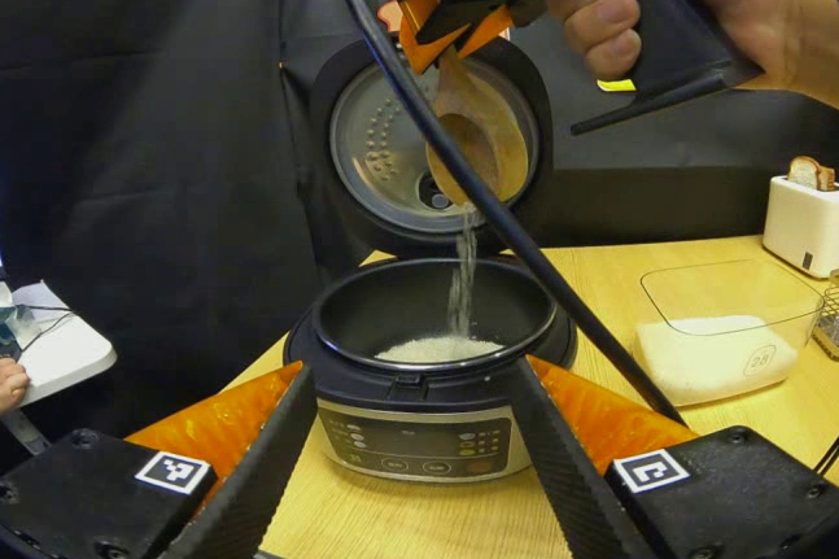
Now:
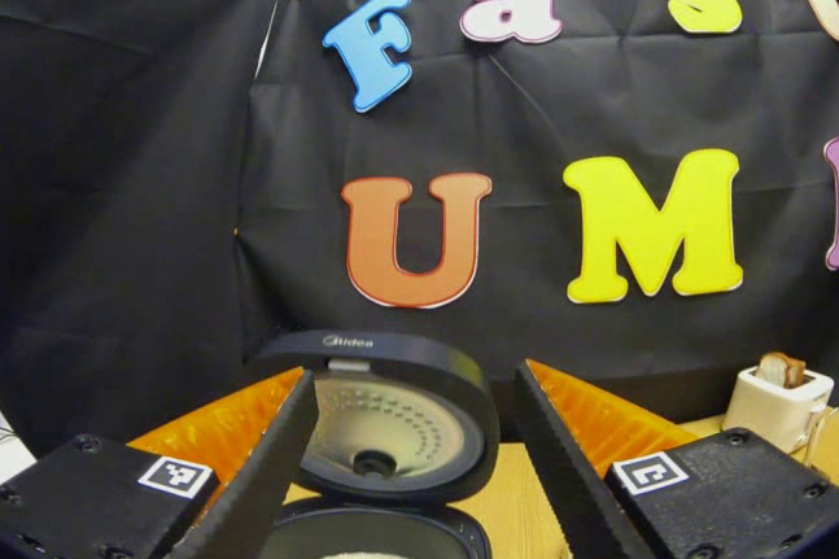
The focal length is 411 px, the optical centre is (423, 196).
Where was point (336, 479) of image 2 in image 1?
[404, 223]
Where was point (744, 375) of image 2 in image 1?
[777, 180]
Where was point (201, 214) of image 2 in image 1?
[247, 59]
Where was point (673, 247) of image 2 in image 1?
hidden
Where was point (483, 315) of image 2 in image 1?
hidden
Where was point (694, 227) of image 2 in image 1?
hidden
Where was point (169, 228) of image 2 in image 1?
[218, 75]
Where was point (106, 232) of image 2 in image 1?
[159, 86]
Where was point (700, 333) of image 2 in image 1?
[731, 129]
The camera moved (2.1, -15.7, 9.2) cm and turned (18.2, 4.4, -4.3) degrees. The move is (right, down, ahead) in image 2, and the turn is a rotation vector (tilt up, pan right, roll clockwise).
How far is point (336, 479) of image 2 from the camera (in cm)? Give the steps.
Match in image 1: (404, 223)
Lens distortion: too large to triangulate
Depth ≈ 30.9 cm
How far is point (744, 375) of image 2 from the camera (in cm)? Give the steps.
Match in image 1: (777, 180)
Lens distortion: too large to triangulate
Depth ≈ 50.1 cm
